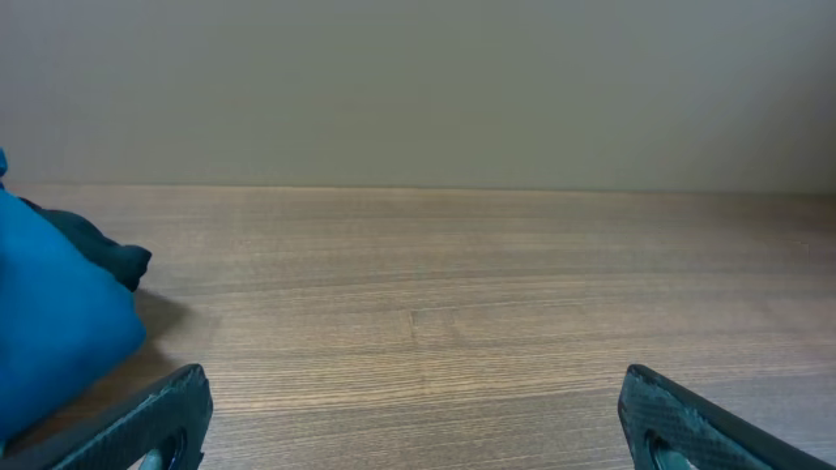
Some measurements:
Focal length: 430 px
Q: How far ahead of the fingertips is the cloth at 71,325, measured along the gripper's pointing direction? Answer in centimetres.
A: 11.4 centimetres
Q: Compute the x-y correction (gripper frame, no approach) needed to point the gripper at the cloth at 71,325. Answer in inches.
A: 7.5 inches to the left, then 2.9 inches down
